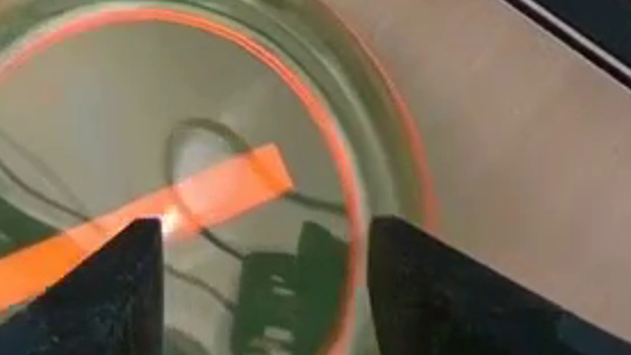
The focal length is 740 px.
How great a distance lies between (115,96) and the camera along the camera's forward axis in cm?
19.0

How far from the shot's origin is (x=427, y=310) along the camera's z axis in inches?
3.53

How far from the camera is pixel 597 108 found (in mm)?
187

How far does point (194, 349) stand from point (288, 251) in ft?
0.11

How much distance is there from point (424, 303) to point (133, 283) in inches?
1.32

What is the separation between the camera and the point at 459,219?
0.19m

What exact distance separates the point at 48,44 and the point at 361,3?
3.28 inches

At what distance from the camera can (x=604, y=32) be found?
14.7cm

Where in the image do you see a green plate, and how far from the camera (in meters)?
[142, 180], 0.191 meters

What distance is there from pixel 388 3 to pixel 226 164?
0.06 m

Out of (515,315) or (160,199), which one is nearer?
(515,315)

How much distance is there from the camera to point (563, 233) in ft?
0.62

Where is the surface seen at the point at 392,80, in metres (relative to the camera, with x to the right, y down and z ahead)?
(0.019, -0.025, 0.194)

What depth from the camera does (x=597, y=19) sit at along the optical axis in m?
0.15

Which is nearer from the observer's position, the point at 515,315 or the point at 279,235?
the point at 515,315

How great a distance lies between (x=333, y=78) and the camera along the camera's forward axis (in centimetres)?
17.9

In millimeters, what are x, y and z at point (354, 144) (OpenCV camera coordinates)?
(9, -8, 181)
